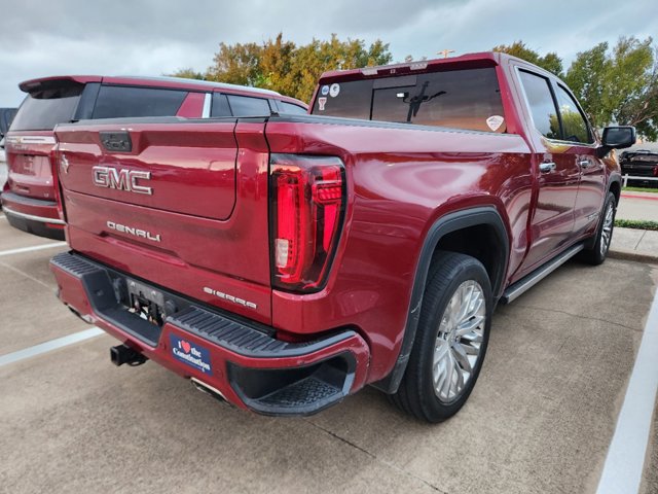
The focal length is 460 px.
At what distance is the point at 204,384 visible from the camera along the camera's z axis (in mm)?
1763

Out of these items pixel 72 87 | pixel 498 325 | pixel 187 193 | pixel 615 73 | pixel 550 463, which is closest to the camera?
pixel 187 193

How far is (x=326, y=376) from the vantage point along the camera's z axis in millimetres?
1720

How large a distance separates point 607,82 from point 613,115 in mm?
3314

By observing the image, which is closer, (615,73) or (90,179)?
(90,179)

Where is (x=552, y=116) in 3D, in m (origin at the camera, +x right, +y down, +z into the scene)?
(1.71, -0.99, 3.47)

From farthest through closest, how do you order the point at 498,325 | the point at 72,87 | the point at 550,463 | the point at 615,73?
the point at 615,73 > the point at 72,87 > the point at 498,325 > the point at 550,463

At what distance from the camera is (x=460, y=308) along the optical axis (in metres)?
2.35

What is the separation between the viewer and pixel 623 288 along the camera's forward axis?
4602 millimetres

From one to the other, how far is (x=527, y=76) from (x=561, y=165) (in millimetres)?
679

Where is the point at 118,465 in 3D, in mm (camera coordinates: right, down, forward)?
(-959, 997, 2076)

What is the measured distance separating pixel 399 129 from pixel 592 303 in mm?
3323

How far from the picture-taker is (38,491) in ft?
6.37

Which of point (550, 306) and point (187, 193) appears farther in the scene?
point (550, 306)

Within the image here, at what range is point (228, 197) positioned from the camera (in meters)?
1.61

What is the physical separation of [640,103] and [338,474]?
37.1 meters

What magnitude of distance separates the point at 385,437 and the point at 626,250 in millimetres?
5140

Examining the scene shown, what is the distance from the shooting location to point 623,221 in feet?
24.8

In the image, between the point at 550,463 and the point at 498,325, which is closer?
the point at 550,463

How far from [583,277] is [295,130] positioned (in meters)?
4.61

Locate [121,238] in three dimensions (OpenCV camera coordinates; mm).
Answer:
(-1022, -43, 2244)

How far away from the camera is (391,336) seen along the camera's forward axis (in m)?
1.83

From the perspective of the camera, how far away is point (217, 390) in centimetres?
169
